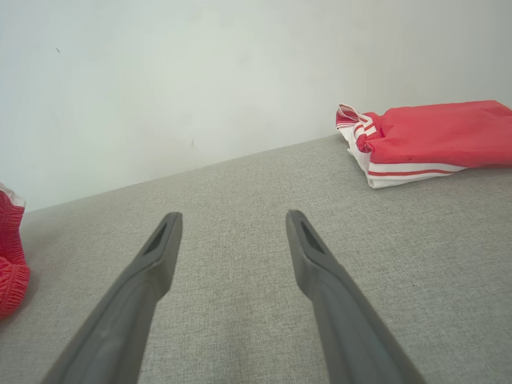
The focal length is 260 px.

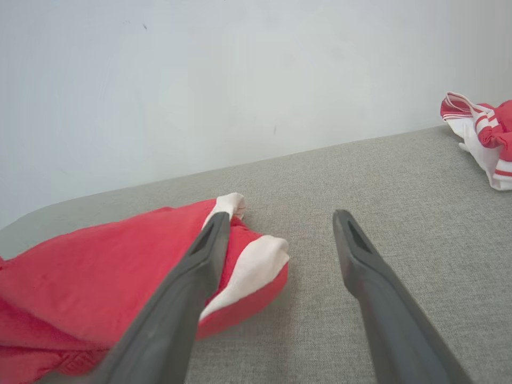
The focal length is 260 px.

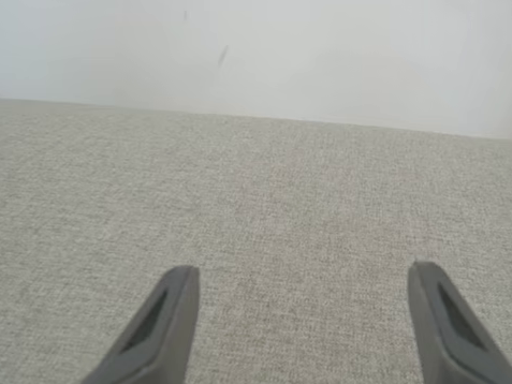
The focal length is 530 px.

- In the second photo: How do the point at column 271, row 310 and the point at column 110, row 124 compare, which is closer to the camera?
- The point at column 271, row 310
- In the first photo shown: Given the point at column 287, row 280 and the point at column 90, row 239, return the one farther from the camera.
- The point at column 90, row 239
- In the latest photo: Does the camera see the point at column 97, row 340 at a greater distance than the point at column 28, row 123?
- No
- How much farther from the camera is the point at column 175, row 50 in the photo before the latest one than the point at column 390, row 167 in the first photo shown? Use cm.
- 30.4 cm
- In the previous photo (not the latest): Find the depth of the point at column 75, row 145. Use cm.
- 70.5 cm
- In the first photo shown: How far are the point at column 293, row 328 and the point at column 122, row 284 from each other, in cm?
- 12.8 cm
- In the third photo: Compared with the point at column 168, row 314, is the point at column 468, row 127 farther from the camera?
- Yes
